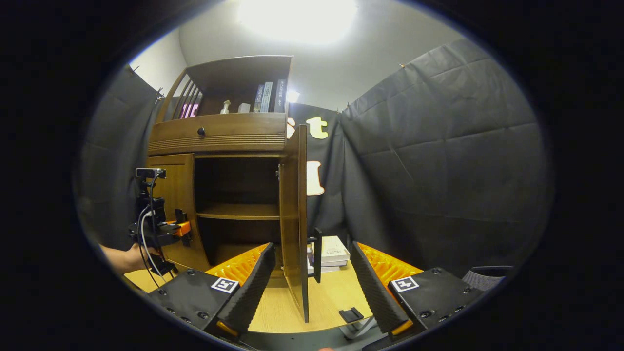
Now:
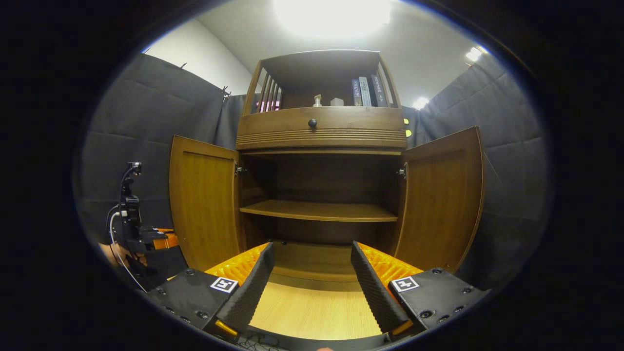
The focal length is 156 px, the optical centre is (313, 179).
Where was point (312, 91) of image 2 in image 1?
[228, 95]
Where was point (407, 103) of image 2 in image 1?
[332, 106]
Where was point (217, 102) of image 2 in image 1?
[149, 105]
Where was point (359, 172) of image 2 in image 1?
[261, 174]
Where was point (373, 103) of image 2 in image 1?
[270, 108]
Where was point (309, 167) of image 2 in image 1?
[216, 170]
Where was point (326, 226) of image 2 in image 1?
[236, 227]
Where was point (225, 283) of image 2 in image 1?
on the gripper
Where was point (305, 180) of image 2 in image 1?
[212, 183]
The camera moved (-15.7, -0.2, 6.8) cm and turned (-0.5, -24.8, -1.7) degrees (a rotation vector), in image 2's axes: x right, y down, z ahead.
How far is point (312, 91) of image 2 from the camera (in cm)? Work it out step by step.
Same point in image 1: (228, 95)
Lens distortion: too large to triangulate
Depth ≈ 82.9 cm
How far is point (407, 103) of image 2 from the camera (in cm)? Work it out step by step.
Same point in image 1: (332, 106)
Lens distortion: too large to triangulate
Depth ≈ 124.4 cm
